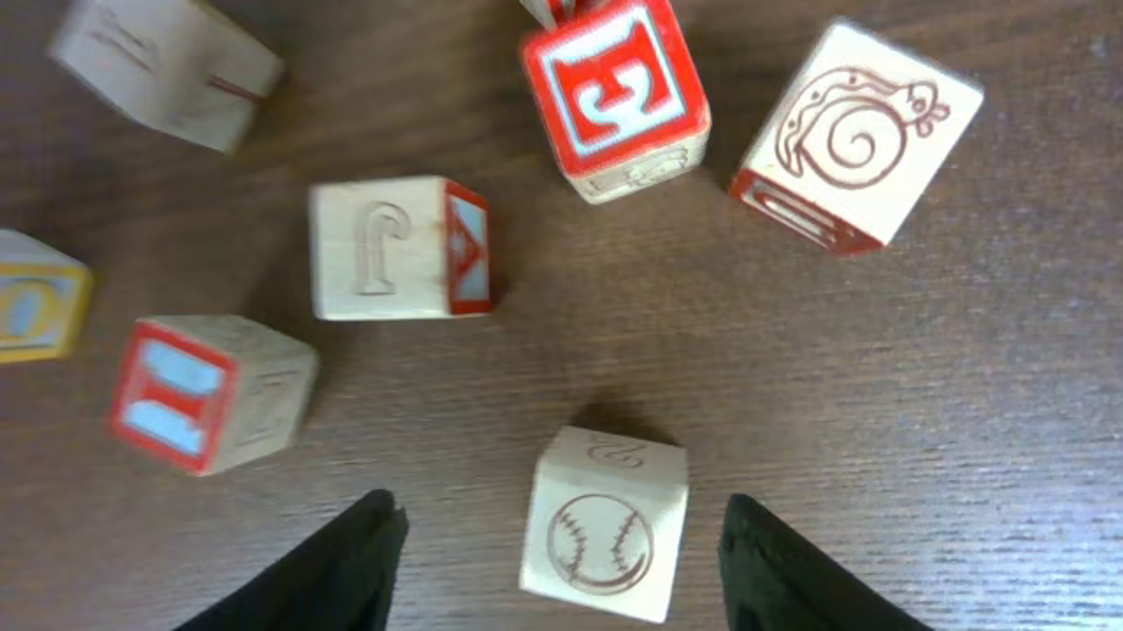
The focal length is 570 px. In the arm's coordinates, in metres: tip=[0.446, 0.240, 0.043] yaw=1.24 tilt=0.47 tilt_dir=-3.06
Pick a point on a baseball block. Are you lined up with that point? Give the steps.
Baseball block: pixel (606, 519)
Spot straight below the gripper: (576, 484)
Gap right in the image ~ 0.005 m
Gap up in the image ~ -0.007 m
Image right, in the arm's axes = (cos(yaw), sin(yaw)) = (cos(1.24), sin(1.24)) = (0.325, 0.946)
Image up, in the arm's axes = (-sin(yaw), cos(yaw)) = (-0.946, 0.325)
Move = gap right * image right + gap up * image up = 0.005 * (0.325, 0.946) + (-0.007) * (-0.946, 0.325) = (0.008, 0.002) m
Target = tip + move = (0.446, 0.240) + (0.008, 0.002) = (0.454, 0.242) m
Distance to move = sqrt(0.008**2 + 0.002**2) = 0.008 m
Lined up (within 0.02 m)? 0.008 < 0.02, so yes
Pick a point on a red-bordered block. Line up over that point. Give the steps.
Red-bordered block: pixel (609, 67)
Spot straight below the gripper: (576, 484)
Gap right in the image ~ 0.005 m
Gap up in the image ~ 0.083 m
Image right, in the arm's axes = (cos(yaw), sin(yaw)) = (cos(1.24), sin(1.24)) = (0.325, 0.946)
Image up, in the arm's axes = (-sin(yaw), cos(yaw)) = (-0.946, 0.325)
Move = gap right * image right + gap up * image up = 0.005 * (0.325, 0.946) + 0.083 * (-0.946, 0.325) = (-0.077, 0.032) m
Target = tip + move = (0.446, 0.240) + (-0.077, 0.032) = (0.369, 0.272) m
Distance to move = sqrt((-0.077)**2 + 0.032**2) = 0.083 m
Lined up to begin with (within 0.02 m)? 0.083 >= 0.02, so no
